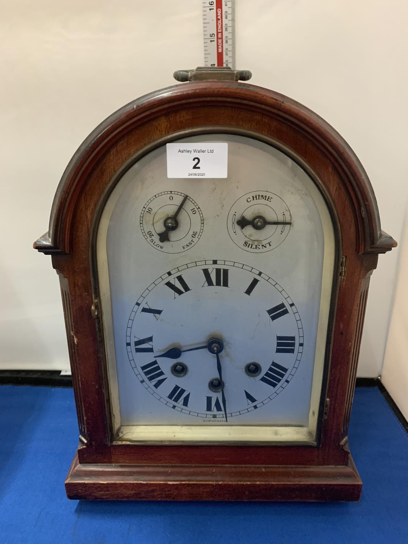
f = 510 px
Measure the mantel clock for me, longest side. approx. 34.0 cm
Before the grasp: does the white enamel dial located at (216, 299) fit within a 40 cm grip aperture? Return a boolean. true
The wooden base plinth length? approx. 24.8 cm
